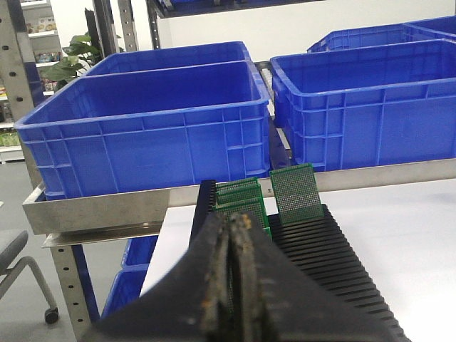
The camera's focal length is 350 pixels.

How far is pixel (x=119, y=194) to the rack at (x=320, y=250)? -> 14.5 inches
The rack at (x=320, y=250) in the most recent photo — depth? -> 16.0 inches
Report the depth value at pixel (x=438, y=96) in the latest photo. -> 22.6 inches
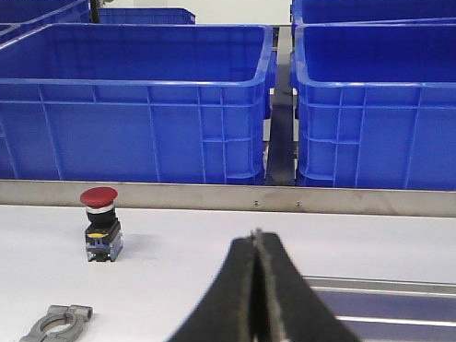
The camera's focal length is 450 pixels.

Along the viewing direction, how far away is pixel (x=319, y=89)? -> 20.9 inches
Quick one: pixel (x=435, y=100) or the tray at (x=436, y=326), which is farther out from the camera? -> Pixel (x=435, y=100)
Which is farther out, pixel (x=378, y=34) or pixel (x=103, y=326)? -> Pixel (x=378, y=34)
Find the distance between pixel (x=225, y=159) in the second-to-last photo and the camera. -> 24.0 inches
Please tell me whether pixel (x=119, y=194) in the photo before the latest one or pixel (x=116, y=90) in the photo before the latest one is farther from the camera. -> Pixel (x=116, y=90) in the photo before the latest one
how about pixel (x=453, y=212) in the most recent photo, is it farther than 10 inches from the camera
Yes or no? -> Yes
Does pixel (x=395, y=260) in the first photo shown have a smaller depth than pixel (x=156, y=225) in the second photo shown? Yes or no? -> Yes
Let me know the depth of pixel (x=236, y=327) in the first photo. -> 3.6 inches
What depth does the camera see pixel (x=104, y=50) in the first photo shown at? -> 50.0 inches
